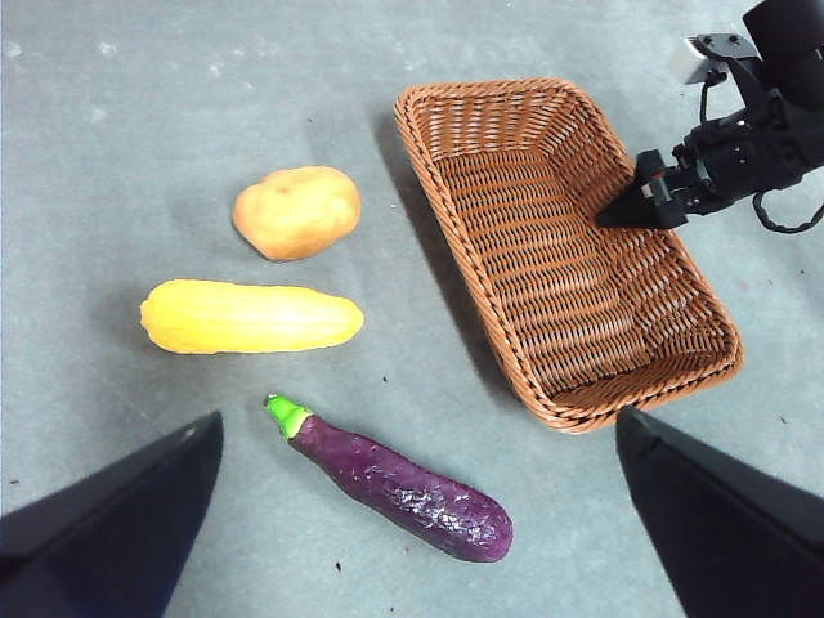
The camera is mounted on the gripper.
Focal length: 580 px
Question: How far away does the potato near (298, 211) sit from the point where this was shot, in inches?
Answer: 15.3

Question: gripper to the potato near (298, 211): go left or go right?
Answer: left

